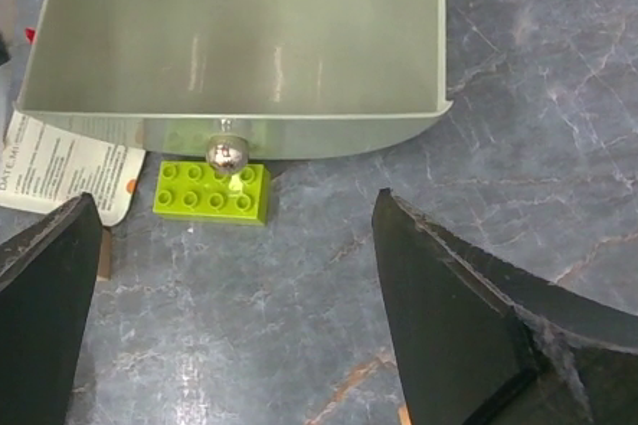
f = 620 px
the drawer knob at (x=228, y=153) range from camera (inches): 12.6
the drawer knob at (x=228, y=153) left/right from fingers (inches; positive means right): -0.2
